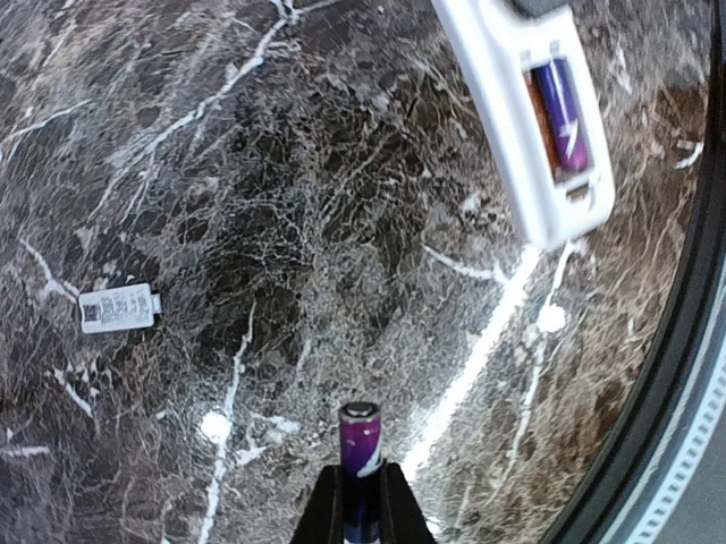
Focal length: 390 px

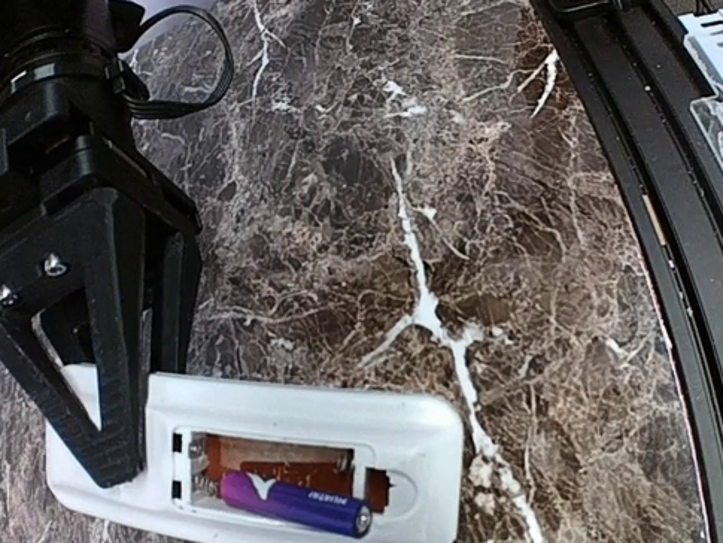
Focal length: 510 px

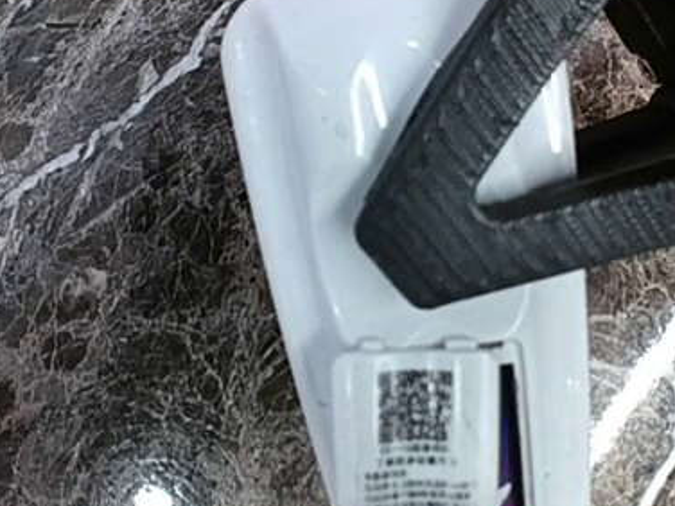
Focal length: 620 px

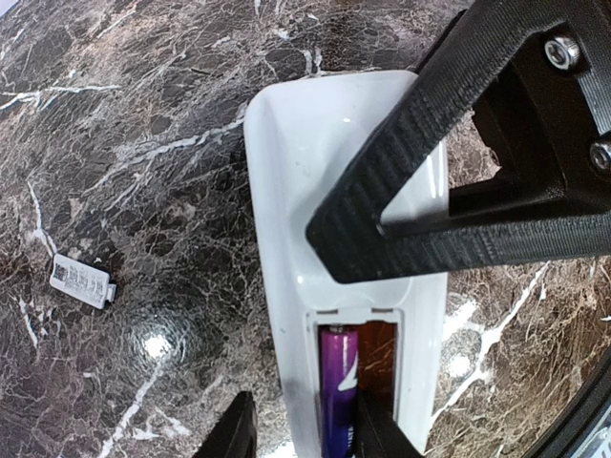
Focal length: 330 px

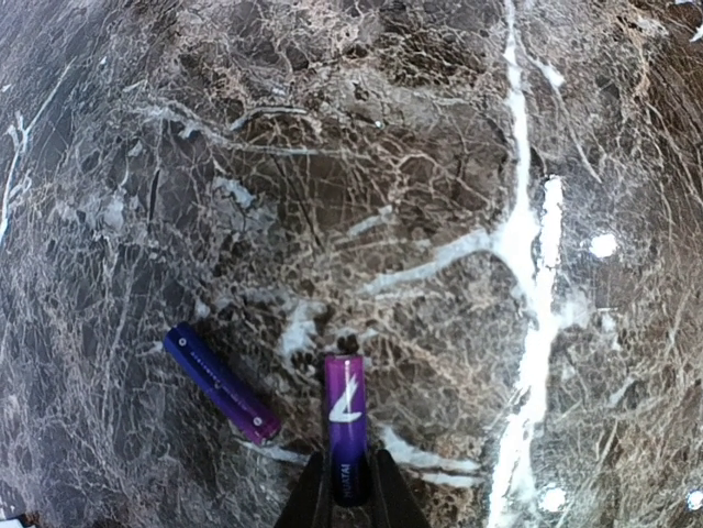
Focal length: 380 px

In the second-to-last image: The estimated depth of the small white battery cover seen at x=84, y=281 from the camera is 18 centimeters.
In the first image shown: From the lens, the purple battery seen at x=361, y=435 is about 8 centimeters away.
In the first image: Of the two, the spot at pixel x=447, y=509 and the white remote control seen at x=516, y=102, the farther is the spot at pixel x=447, y=509.
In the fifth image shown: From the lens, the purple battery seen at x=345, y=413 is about 9 centimeters away.
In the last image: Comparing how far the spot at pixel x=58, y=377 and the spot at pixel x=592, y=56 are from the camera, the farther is the spot at pixel x=58, y=377.
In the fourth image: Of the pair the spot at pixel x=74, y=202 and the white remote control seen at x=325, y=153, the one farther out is the spot at pixel x=74, y=202.
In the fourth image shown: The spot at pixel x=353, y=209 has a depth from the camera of 6 centimeters.
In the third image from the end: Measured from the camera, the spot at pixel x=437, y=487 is 8 centimeters away.
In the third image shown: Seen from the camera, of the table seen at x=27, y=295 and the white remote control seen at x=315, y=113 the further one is the table.
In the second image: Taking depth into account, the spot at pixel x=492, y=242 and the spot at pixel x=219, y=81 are 29 centimeters apart.
